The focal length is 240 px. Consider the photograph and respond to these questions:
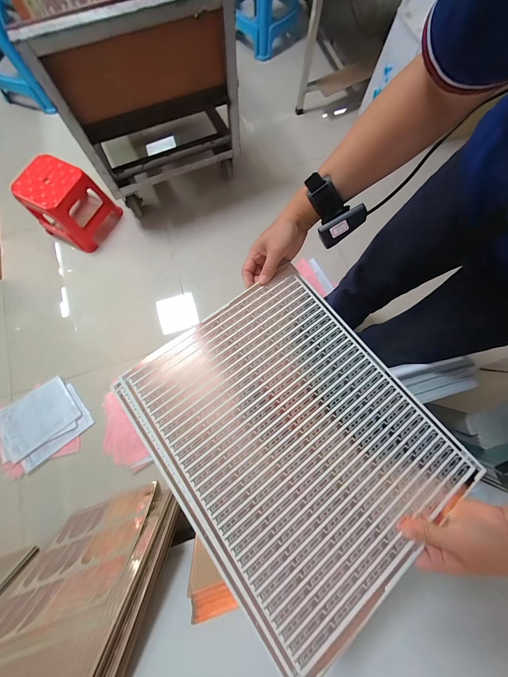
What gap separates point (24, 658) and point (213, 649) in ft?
1.237

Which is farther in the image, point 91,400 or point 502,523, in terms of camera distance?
point 91,400

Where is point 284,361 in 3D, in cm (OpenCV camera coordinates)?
(4.5, 3.3, 36.0)

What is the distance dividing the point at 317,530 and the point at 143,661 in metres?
0.586

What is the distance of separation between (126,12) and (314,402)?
105.9 cm

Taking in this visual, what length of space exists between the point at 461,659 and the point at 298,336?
1.531ft

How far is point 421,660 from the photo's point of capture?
32.6 cm

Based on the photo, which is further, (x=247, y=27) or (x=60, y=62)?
(x=247, y=27)

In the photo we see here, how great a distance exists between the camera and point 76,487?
1.032 meters

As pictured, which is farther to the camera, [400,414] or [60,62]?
[60,62]

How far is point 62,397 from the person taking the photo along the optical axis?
3.380 ft

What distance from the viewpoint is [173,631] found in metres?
0.578

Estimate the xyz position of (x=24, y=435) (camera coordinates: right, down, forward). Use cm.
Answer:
(-94.2, 39.7, 100.4)

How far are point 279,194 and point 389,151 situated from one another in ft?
4.239

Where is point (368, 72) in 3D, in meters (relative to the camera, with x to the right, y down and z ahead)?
(0.649, -1.505, 1.318)

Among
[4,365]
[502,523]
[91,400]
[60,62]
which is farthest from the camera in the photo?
[4,365]

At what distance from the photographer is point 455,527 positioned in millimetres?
276

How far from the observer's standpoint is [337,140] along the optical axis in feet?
4.735

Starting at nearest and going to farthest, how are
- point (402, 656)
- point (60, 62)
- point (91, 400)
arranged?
point (402, 656)
point (60, 62)
point (91, 400)

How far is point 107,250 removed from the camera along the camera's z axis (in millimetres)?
1247

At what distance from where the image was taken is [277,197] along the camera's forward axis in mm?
1447

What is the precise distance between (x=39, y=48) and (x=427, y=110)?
3.142 ft

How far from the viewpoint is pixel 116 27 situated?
24.31 inches
